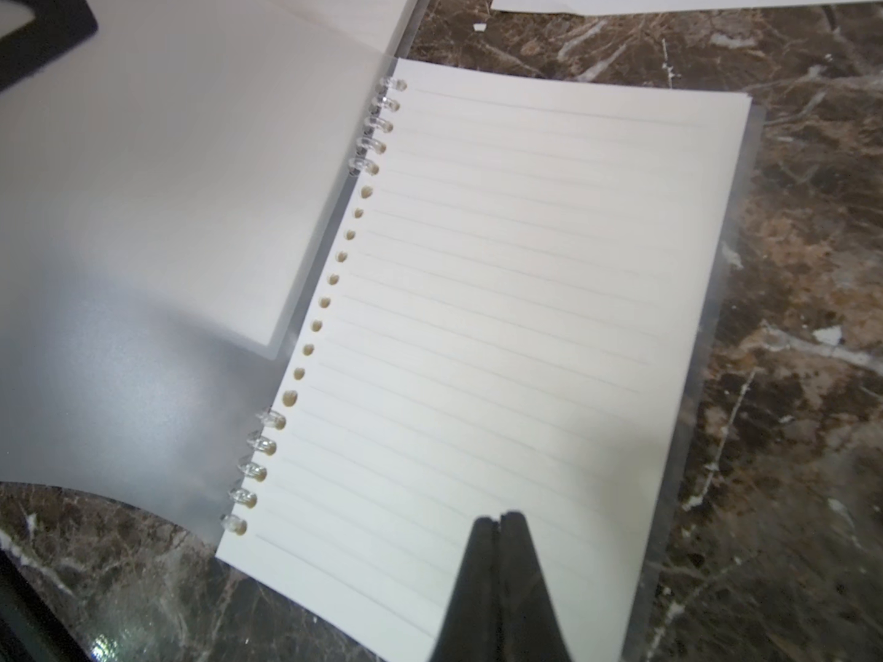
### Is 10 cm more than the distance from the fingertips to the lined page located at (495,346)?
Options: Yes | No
Yes

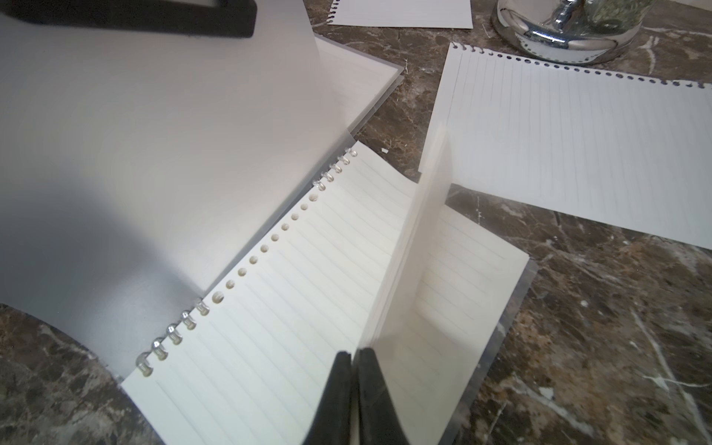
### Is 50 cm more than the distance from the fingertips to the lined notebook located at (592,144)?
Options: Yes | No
Yes

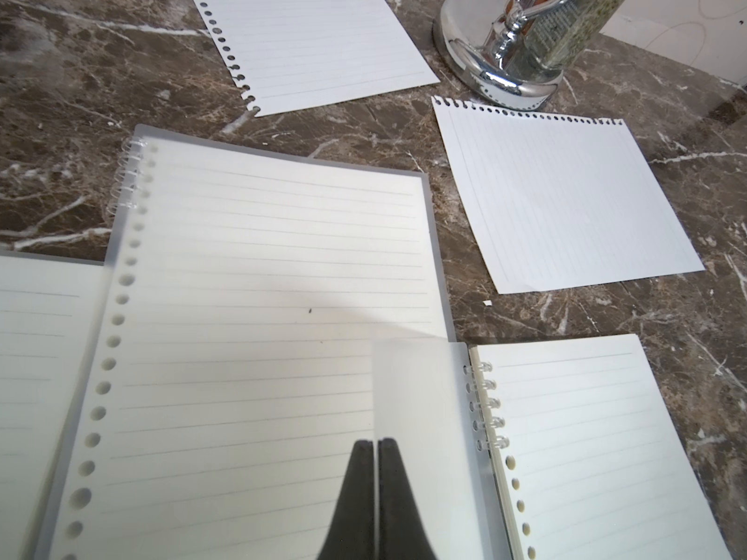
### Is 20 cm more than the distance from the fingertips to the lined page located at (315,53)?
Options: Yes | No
No

